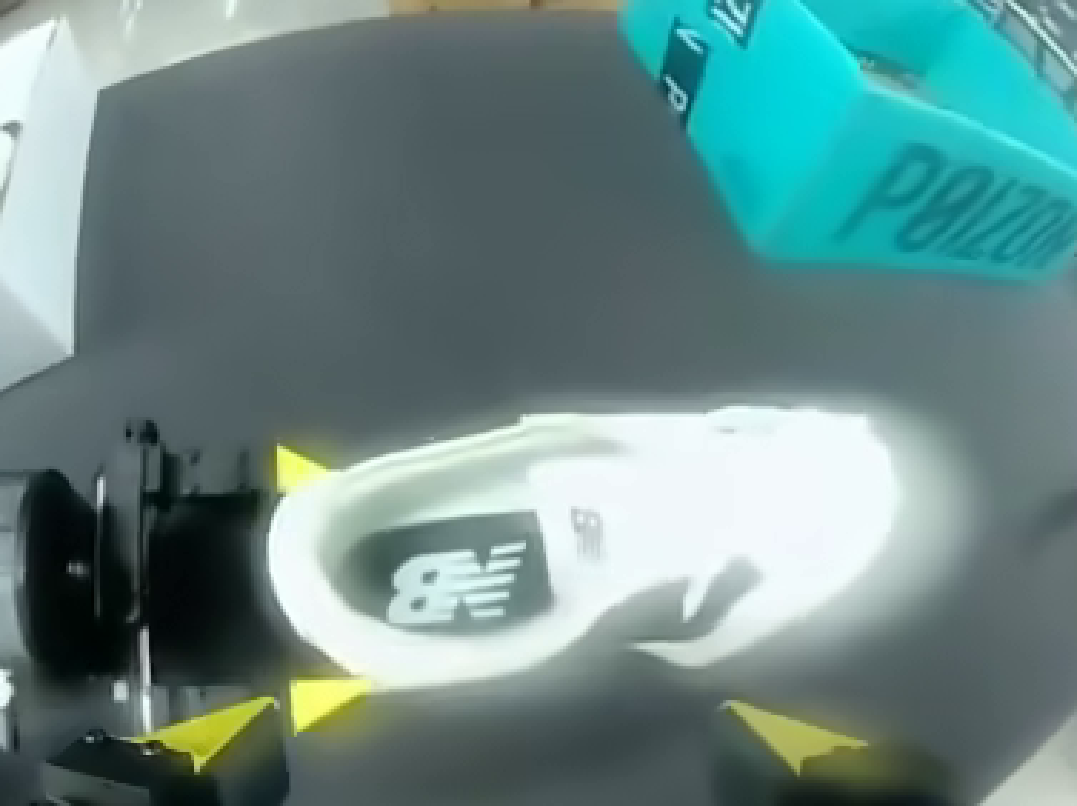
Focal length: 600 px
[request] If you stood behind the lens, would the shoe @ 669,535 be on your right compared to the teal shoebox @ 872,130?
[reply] no
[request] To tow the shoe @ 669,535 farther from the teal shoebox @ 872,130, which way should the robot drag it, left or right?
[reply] left
